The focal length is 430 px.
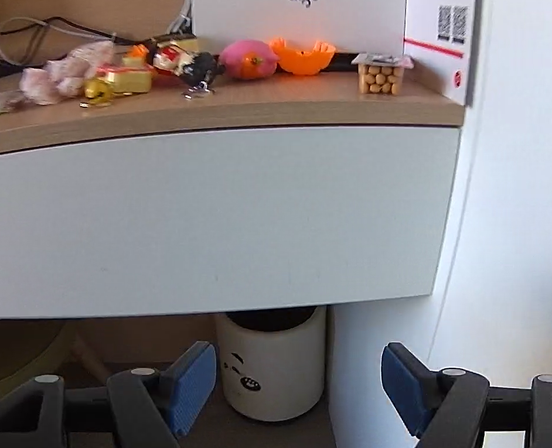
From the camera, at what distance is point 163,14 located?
2.466ft

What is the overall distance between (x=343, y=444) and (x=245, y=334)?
0.32m

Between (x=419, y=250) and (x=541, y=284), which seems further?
(x=419, y=250)

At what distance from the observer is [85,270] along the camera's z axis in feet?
1.11

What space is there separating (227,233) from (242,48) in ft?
0.51

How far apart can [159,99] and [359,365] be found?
21.33 inches

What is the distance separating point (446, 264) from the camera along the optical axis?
0.35 meters

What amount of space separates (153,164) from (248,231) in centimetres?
8.9

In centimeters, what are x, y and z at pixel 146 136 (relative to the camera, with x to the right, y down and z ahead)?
(-9.0, -6.1, 29.1)

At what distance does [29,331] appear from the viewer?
774mm

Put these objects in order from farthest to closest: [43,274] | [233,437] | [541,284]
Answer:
[233,437], [43,274], [541,284]

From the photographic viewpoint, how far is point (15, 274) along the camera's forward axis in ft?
1.10

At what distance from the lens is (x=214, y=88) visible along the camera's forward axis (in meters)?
0.34

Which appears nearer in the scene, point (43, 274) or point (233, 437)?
point (43, 274)

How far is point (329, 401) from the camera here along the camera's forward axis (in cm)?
97.6

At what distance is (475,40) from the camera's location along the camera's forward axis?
0.880 feet

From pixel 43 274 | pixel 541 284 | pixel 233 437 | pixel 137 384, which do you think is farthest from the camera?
pixel 233 437

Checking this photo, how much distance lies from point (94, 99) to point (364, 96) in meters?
0.20

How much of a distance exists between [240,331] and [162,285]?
0.51m

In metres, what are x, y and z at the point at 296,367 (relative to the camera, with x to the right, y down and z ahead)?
(0.041, 0.297, 0.875)

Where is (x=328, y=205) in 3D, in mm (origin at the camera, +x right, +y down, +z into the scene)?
(40, -14, 329)

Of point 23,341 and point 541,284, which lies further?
point 23,341

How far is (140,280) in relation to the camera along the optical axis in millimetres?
348
